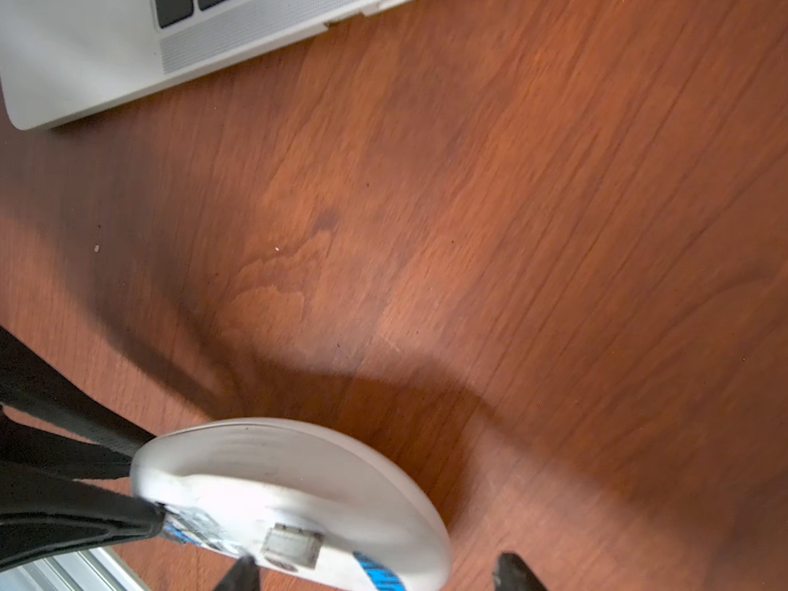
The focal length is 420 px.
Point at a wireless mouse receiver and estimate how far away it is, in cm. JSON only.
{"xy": [290, 546], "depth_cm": 12.0}
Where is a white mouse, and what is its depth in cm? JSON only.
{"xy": [271, 469], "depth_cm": 12.2}
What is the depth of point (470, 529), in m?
0.142
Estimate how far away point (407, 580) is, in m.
0.123
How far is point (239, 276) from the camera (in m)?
0.160
